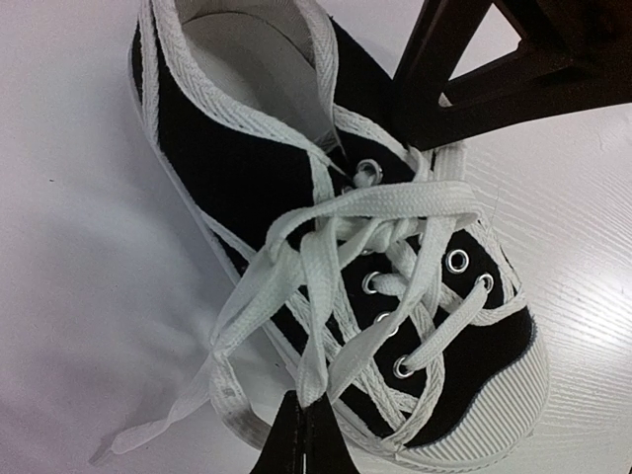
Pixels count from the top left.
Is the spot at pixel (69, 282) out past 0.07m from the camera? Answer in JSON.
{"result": true}

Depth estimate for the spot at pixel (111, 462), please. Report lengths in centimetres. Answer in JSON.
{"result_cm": 11}

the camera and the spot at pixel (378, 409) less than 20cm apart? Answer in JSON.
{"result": true}

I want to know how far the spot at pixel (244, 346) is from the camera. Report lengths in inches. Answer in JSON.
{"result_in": 5}

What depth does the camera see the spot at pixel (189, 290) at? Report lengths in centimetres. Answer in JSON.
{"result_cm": 14}

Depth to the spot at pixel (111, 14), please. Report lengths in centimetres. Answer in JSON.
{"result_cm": 16}

